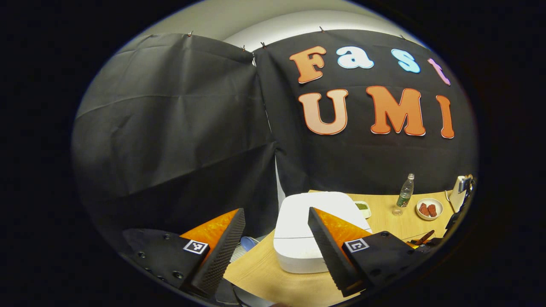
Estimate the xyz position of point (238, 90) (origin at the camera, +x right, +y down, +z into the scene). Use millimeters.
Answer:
(-235, -488, 784)

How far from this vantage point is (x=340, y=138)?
2.481 feet

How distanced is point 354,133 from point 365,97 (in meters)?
0.255

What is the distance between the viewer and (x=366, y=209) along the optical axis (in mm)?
530

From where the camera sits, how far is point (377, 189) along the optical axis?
0.652 m

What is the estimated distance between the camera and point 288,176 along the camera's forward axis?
114.4 centimetres

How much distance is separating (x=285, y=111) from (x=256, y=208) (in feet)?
2.899

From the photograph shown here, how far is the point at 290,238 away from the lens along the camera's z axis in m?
0.283

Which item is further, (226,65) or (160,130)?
(226,65)

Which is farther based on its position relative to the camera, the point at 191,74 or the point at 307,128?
the point at 307,128

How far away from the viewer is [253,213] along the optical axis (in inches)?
38.21

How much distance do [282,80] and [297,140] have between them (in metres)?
0.553

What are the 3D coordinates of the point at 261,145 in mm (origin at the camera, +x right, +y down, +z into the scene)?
(-91, -83, 982)

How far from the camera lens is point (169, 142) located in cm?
43.1

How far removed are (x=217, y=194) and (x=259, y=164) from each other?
1.341 feet

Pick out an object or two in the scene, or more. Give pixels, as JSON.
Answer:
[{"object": "cooker", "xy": [298, 223]}]

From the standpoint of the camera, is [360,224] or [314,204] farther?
[314,204]

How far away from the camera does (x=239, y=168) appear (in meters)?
0.800
